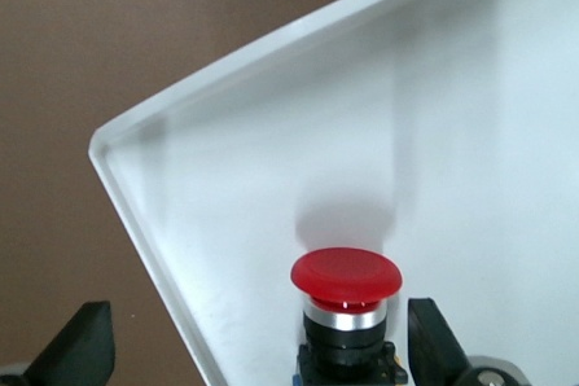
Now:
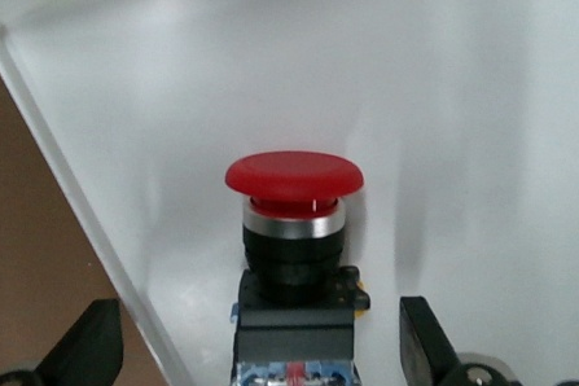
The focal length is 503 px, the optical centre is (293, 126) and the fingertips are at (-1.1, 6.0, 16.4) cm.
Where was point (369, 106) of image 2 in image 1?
[401, 210]
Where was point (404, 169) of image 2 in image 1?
[431, 260]
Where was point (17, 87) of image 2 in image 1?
[116, 194]
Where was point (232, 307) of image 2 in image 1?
[294, 379]
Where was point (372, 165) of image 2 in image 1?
[405, 257]
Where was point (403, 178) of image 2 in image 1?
[430, 266]
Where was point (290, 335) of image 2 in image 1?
out of view
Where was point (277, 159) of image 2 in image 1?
[332, 263]
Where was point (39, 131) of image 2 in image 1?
[133, 229]
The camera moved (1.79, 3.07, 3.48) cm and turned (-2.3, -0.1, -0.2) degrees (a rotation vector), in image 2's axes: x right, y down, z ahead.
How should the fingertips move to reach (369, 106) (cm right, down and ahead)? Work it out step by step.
Same point in image 1: (401, 210)
Lens distortion: small
With the camera's turn undone = (401, 210) rotated by (2.3, 0.1, 0.2) degrees = (401, 190)
Disparity in y = 190 - 106 = 84 px
Pixels from centre = 190 - 126 = 64 px
Depth = (focal length * move down - pixels from centre * move ahead) / disparity = (503 * 3.07 - 64 * 3.48) / 84 = (1544.21 - 222.72) / 84 = 1321.49 / 84 = 15.7 cm
Right of the camera = (x - centre x) * depth / focal length = (369 - 293) * 15.7 / 503 = 2.4 cm
Down from the camera = (y - centre y) * depth / focal length = (106 - 126) * 15.7 / 503 = -0.6 cm
From the fingertips = (right, down, depth) - fingertips = (2.4, -0.6, 15.7) - (-1.1, 6.0, 16.4) = (3.5, -6.6, -0.7) cm
If I closed now, would that point be between the fingertips? no
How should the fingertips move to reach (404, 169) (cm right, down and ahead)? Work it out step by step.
Same point in image 1: (431, 260)
Lens distortion: small
With the camera's turn undone = (431, 260) rotated by (2.3, 0.1, 0.2) degrees = (430, 239)
Disparity in y = 239 - 169 = 70 px
Pixels from centre = 239 - 126 = 113 px
Depth = (focal length * move down - pixels from centre * move ahead) / disparity = (503 * 3.07 - 113 * 3.48) / 70 = (1544.21 - 393.24) / 70 = 1150.97 / 70 = 16.4 cm
Right of the camera = (x - centre x) * depth / focal length = (404 - 293) * 16.4 / 503 = 3.6 cm
Down from the camera = (y - centre y) * depth / focal length = (169 - 126) * 16.4 / 503 = 1.4 cm
From the fingertips = (right, down, depth) - fingertips = (3.6, 1.4, 16.4) - (-1.1, 6.0, 16.4) = (4.7, -4.6, 0.0) cm
If I closed now, would that point be between the fingertips? no
